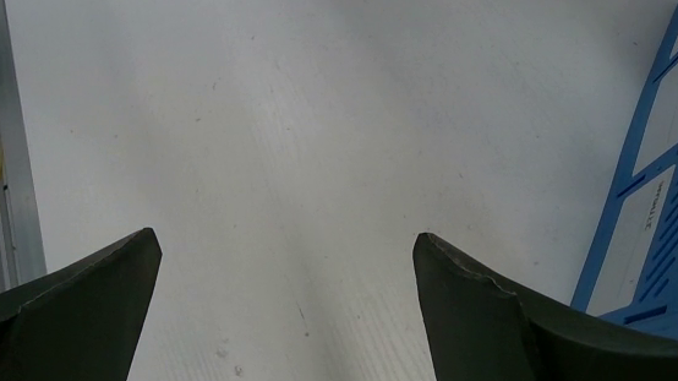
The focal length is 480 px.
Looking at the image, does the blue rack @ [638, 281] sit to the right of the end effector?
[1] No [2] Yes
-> 2
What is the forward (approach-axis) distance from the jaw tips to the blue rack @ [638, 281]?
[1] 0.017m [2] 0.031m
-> 2
